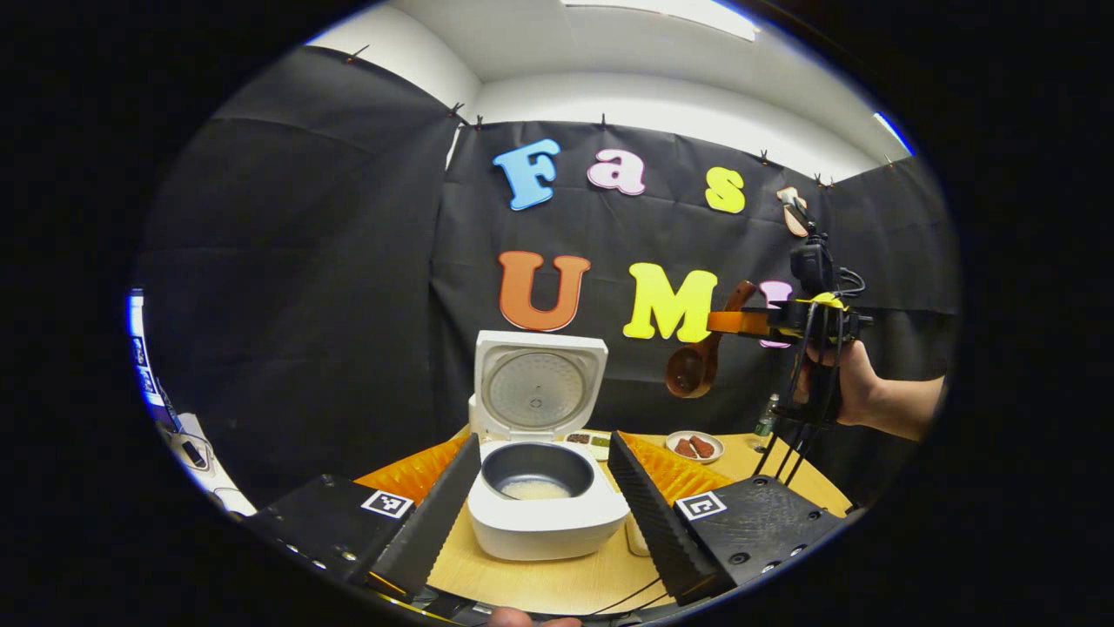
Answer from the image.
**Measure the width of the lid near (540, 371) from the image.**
21.9 centimeters

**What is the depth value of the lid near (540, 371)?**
It's about 45.9 centimeters away.

